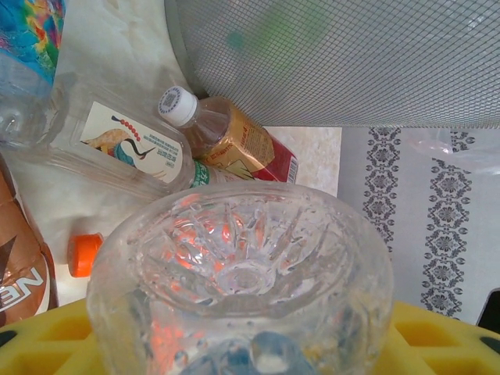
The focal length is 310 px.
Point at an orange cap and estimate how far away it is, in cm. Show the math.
Location: (83, 246)
Edge pixels: (85, 235), (85, 276)
Size in the image = 276 - 235 = 41 px
Physical size ≈ 2.8 cm
Distance from the camera = focal length × physical size / size in the image = 310 × 2.8 / 41 = 21.2 cm
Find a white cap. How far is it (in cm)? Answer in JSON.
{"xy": [177, 105], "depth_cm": 24.6}
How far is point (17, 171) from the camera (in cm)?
19.8
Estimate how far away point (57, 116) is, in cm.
16.4
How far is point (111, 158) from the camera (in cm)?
19.0
